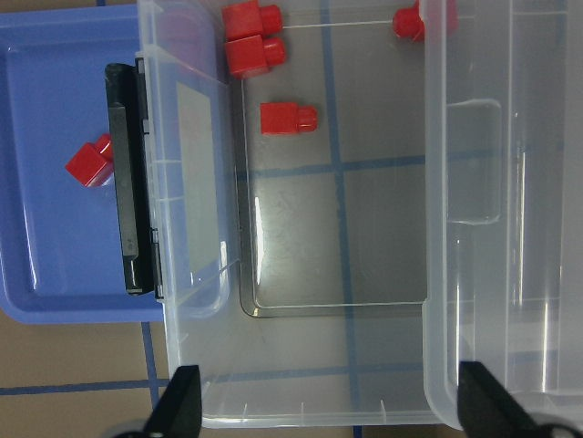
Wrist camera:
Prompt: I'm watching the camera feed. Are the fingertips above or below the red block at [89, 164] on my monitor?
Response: Below.

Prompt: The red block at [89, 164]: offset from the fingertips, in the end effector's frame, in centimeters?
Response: left by 22.8, then up by 8.3, then forward by 29.0

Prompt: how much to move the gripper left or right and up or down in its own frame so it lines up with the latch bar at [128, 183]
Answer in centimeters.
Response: left by 13.9, then up by 6.7

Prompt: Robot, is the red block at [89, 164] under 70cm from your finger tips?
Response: Yes.

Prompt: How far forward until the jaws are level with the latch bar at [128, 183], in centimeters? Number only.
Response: 16.7

